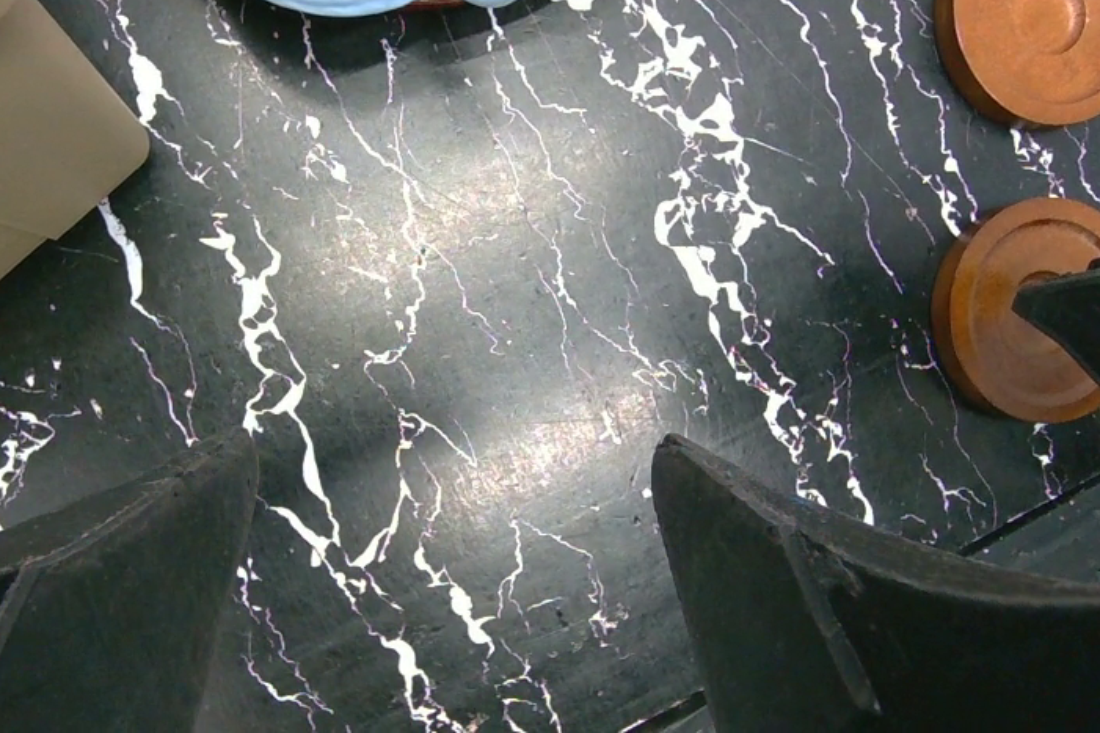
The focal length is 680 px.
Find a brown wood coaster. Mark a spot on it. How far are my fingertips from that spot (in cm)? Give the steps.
Where the fingertips would meet: pixel (452, 444), depth ~ 14.9 cm
Brown wood coaster: pixel (1014, 372), depth ~ 32.2 cm
Forward = object depth - fingertip depth = 32.2 - 14.9 = 17.3 cm
Right of the fingertips ~ 26.7 cm
Down from the fingertips ~ -1.3 cm
Total distance = sqrt(forward**2 + right**2 + down**2) = sqrt(17.3**2 + 26.7**2 + (-1.3)**2) = 31.8 cm
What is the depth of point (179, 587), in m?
0.11
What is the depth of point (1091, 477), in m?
0.34
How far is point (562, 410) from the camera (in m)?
0.30
